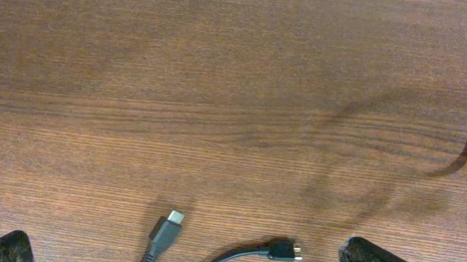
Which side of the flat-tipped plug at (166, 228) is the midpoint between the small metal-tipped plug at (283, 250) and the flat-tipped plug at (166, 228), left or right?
right
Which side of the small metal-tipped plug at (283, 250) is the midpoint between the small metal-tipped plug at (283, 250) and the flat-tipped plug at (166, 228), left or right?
left
